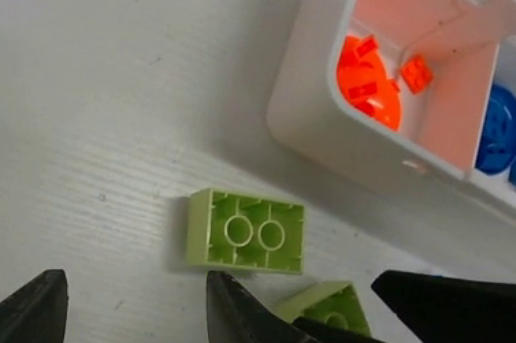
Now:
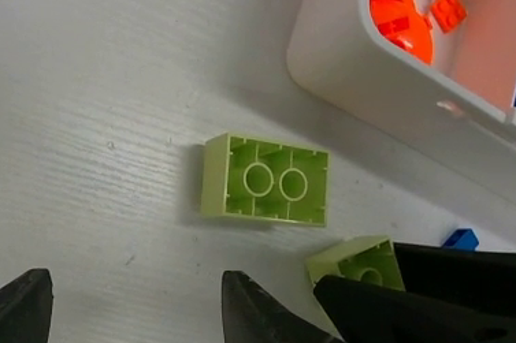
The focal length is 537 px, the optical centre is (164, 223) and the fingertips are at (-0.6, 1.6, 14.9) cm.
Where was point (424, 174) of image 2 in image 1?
[399, 225]
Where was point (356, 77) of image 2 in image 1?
[328, 137]
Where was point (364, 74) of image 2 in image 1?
[335, 135]
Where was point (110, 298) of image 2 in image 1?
[98, 340]
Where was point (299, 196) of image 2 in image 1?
[277, 246]
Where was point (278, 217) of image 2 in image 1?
[257, 266]
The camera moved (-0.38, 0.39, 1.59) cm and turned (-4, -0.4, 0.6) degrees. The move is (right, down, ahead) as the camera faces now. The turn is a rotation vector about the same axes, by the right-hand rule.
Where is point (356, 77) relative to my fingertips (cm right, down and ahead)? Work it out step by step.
In image 1: (328, 137)
Lens distortion: small
Without the rotation = (328, 137) rotated by (4, 0.4, -0.6) degrees = (333, 96)
Shift in x = 333 − 356 = -23 px
Pixels from centre = 333 − 164 = 169 px
Depth = (focal length × move right − pixels from centre × move ahead) ÷ shift = (537 × (-0.38) − 169 × 1.59) ÷ (-23) = (-204.06 − 268.71) ÷ (-23) = -472.77 ÷ (-23) = 20.6 cm
Right of the camera = (x − centre x) × depth ÷ focal length = (356 − 164) × 20.6 ÷ 537 = 7.4 cm
Down from the camera = (y − centre y) × depth ÷ focal length = (77 − 223) × 20.6 ÷ 537 = -5.6 cm
From the fingertips = (right, down, depth) − fingertips = (7.4, -5.6, 20.6) − (-0.6, 1.6, 14.9) = (8.0, -7.2, 5.7) cm
Would the fingertips close on that exact spot? no
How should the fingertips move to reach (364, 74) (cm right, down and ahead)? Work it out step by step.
In image 1: (335, 135)
Lens distortion: small
Without the rotation = (335, 135) rotated by (4, 0.4, -0.6) degrees = (340, 94)
Shift in x = 340 − 364 = -24 px
Pixels from centre = 340 − 164 = 176 px
Depth = (focal length × move right − pixels from centre × move ahead) ÷ shift = (537 × (-0.38) − 176 × 1.59) ÷ (-24) = (-204.06 − 279.84) ÷ (-24) = -483.9 ÷ (-24) = 20.2 cm
Right of the camera = (x − centre x) × depth ÷ focal length = (364 − 164) × 20.2 ÷ 537 = 7.5 cm
Down from the camera = (y − centre y) × depth ÷ focal length = (74 − 223) × 20.2 ÷ 537 = -5.6 cm
From the fingertips = (right, down, depth) − fingertips = (7.5, -5.6, 20.2) − (-0.6, 1.6, 14.9) = (8.1, -7.2, 5.3) cm
Would the fingertips close on that exact spot? no
